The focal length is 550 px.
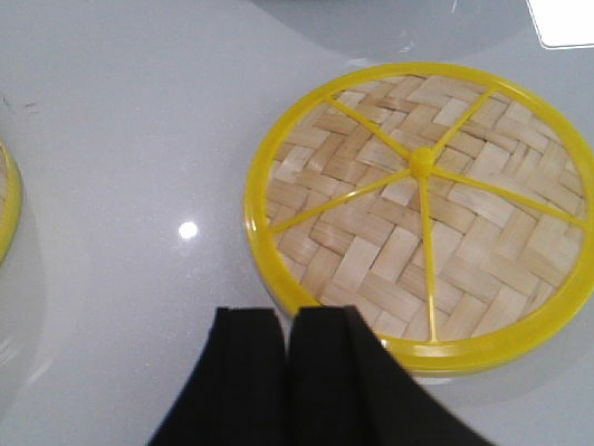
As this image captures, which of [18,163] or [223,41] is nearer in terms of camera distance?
[18,163]

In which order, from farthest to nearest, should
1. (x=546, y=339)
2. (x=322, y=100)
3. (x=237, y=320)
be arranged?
(x=322, y=100) > (x=546, y=339) > (x=237, y=320)

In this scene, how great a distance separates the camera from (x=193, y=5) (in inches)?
18.90

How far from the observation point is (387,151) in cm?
34.0

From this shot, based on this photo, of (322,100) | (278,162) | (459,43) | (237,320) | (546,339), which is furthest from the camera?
(459,43)

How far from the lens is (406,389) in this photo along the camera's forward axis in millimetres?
90

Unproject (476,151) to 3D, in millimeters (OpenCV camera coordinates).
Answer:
(108, -43, 336)

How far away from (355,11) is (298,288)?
265 mm

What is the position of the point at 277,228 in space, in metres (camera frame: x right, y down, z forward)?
(-0.012, 0.003, 0.332)

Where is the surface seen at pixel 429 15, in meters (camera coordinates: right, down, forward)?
(0.109, -0.171, 0.451)

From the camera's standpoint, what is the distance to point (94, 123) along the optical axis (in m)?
0.42

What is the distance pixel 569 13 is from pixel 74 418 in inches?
17.90

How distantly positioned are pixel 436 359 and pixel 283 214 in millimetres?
119

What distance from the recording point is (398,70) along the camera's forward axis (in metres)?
0.40

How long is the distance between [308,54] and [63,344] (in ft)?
0.91

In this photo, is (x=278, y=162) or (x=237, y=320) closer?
(x=237, y=320)

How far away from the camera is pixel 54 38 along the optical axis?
1.545 feet

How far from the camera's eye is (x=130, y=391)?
31.4 cm

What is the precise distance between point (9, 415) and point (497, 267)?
284mm

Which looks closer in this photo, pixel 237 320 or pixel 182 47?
pixel 237 320

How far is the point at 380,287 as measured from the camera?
0.30 meters

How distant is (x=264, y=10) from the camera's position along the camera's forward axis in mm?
470

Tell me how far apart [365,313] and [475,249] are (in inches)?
2.77
